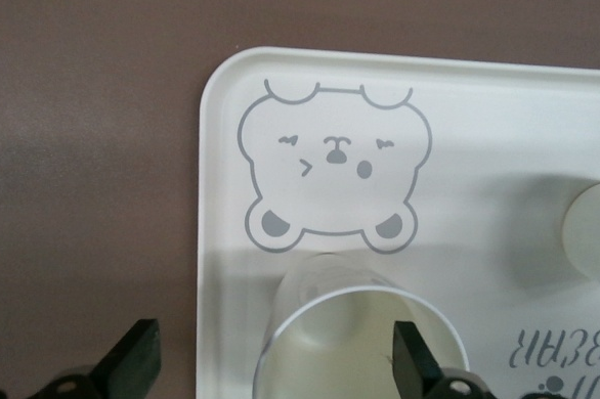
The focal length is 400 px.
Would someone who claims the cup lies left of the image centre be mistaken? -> yes
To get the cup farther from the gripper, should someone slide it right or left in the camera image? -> right
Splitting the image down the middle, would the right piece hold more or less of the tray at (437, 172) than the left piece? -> more
